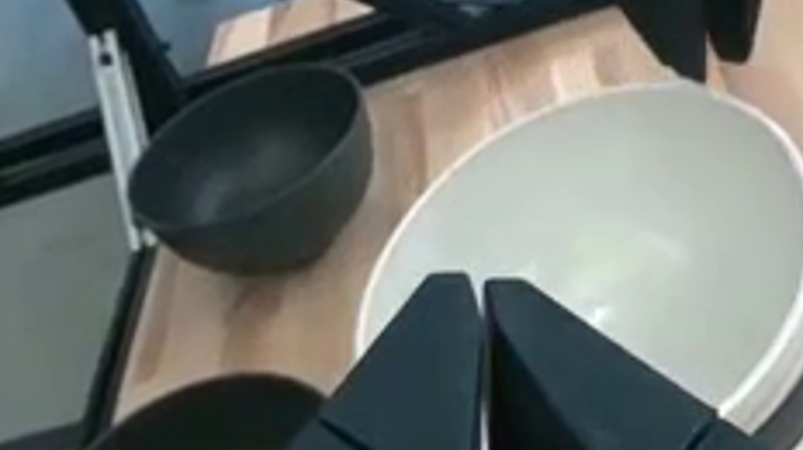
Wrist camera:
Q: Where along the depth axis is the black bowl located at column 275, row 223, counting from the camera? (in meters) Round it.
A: 0.61 m
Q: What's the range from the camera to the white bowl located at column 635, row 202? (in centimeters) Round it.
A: 40 cm
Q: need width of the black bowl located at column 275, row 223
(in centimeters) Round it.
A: 15 cm
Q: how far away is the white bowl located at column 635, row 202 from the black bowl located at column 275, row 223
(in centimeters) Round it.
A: 26 cm
